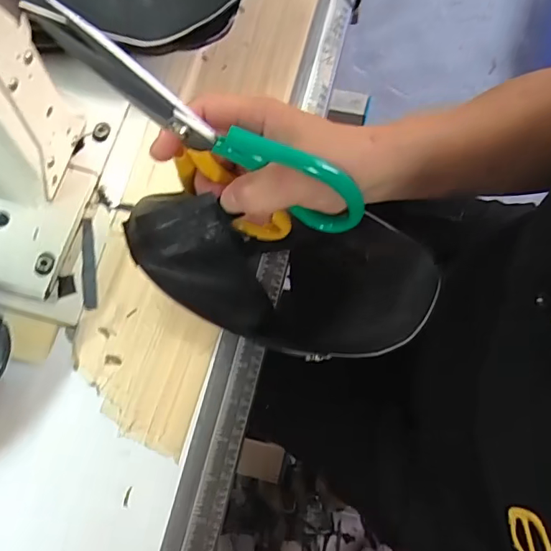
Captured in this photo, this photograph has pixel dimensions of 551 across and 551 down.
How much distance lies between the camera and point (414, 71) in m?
1.40

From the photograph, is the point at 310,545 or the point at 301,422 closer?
the point at 301,422

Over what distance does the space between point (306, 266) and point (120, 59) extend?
0.23m

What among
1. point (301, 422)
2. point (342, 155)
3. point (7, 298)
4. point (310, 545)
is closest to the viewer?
point (342, 155)

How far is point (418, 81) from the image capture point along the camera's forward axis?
140.8 centimetres

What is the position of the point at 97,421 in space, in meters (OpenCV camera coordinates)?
(-0.119, 0.098, 0.333)

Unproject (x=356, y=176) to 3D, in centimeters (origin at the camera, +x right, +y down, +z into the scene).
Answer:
(4.8, -5.8, 28.6)

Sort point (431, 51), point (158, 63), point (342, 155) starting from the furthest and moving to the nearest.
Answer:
point (431, 51) > point (158, 63) > point (342, 155)

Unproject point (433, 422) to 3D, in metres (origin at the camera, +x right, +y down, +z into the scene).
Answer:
(0.117, 0.108, 0.359)

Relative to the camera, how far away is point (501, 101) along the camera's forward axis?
1.054 ft

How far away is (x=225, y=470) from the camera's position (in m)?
0.34

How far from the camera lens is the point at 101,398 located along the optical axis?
0.34 m

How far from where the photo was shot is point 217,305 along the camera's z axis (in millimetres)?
335

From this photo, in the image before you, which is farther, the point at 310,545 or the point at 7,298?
the point at 310,545

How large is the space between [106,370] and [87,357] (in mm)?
17

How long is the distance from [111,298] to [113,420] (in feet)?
0.28

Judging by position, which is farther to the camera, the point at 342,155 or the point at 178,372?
the point at 178,372

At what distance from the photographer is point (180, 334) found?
0.35m

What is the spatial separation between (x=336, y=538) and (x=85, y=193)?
87.4cm

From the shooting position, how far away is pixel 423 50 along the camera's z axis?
1404mm

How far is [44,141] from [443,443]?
0.35m

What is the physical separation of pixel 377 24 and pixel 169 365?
1.30 m

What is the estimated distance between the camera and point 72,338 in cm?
35.0
